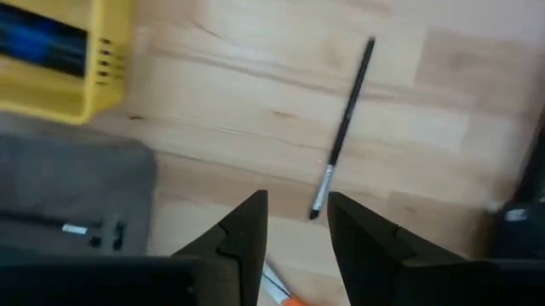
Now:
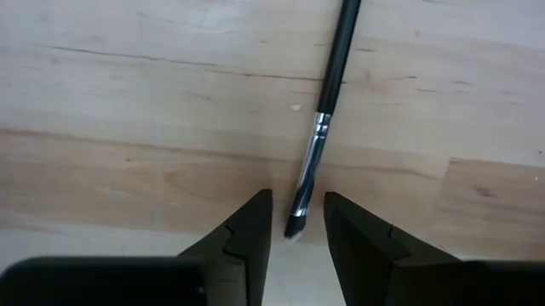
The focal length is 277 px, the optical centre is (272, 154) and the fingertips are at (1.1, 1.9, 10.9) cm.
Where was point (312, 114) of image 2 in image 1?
[326, 165]
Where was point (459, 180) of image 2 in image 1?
[396, 202]
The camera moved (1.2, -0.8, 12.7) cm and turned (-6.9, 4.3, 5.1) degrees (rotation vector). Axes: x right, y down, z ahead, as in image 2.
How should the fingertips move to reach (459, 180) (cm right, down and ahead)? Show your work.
Same point in image 1: (396, 202)
Lens distortion: small
Without the rotation = (396, 202) rotated by (6.9, -4.3, -5.1) degrees = (373, 157)
Shift in x = 373 - 459 = -86 px
Pixels from centre = 373 - 272 = 101 px
Depth = (focal length * move right - pixels from centre * move ahead) / shift = (277 * 1.2 - 101 * 12.7) / (-86) = (332.4 - 1282.7) / (-86) = -950.3 / (-86) = 11.0 cm
Right of the camera = (x - centre x) * depth / focal length = (459 - 272) * 11.0 / 277 = 7.4 cm
Down from the camera = (y - centre y) * depth / focal length = (180 - 154) * 11.0 / 277 = 1.0 cm
Offset = (right, down, depth) - fingertips = (7.4, 1.0, 11.0) - (1.1, 1.9, 10.9) = (6.3, -0.9, 0.1) cm
Would closing now pinch that exact spot? no
